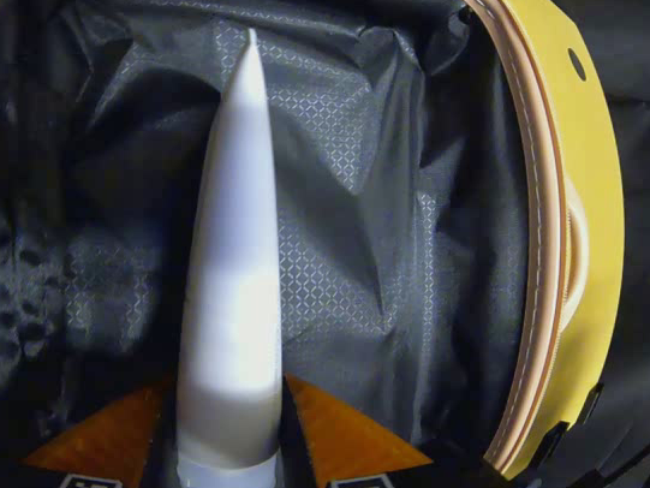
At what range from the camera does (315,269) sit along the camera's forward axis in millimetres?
165

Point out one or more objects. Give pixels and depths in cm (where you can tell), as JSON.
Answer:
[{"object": "white squeeze tube", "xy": [230, 290], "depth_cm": 10.6}, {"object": "open suitcase", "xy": [540, 146]}]

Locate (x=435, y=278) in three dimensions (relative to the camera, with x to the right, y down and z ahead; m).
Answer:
(0.061, 0.021, 0.202)

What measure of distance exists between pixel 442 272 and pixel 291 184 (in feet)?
0.329

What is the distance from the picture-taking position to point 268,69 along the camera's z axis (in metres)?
0.146

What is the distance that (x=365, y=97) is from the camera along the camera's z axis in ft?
0.571

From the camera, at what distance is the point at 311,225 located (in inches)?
6.39

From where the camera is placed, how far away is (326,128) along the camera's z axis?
0.164 metres

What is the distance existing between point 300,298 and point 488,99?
146mm

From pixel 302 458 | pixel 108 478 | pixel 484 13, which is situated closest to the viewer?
pixel 108 478

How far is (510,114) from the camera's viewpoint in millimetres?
167

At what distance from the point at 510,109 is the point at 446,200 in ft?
0.212

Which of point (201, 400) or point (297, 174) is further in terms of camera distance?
point (297, 174)

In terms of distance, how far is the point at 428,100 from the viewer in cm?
19.2

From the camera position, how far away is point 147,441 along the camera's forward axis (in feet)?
0.284

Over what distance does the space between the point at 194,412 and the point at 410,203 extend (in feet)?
0.487

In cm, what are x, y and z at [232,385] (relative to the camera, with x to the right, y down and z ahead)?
(-2.5, 4.7, 10.1)

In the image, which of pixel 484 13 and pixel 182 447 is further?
pixel 484 13
